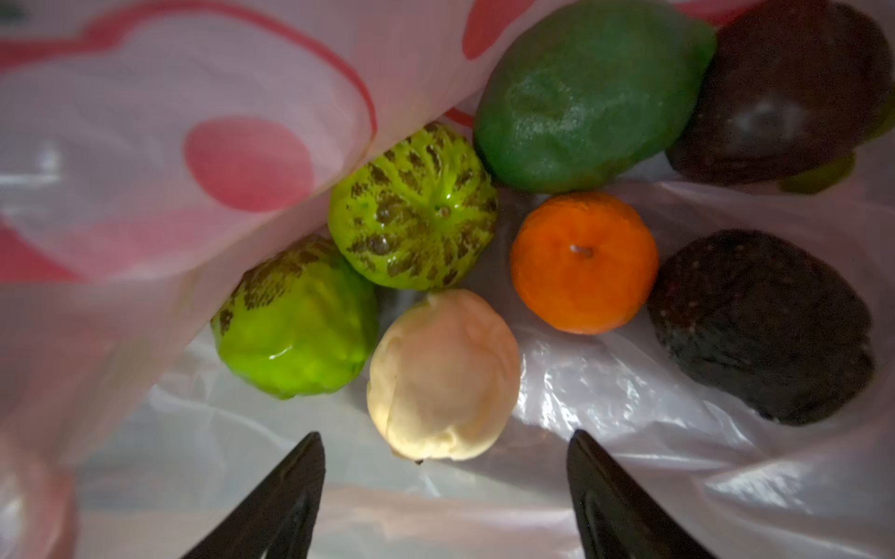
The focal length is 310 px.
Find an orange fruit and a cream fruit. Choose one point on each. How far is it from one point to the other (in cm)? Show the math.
Orange fruit: at (583, 263), depth ≈ 12.5 cm
Cream fruit: at (443, 375), depth ≈ 12.0 cm
Difference across the image ≈ 6.9 cm
Depth difference = 12.5 - 12.0 = 0.5 cm
Straight-line distance = sqrt(difference across the image^2 + depth difference^2) = sqrt(6.9^2 + 0.5^2) = 6.9 cm
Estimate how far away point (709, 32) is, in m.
0.111
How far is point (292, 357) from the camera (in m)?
0.131
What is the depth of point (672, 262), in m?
0.131
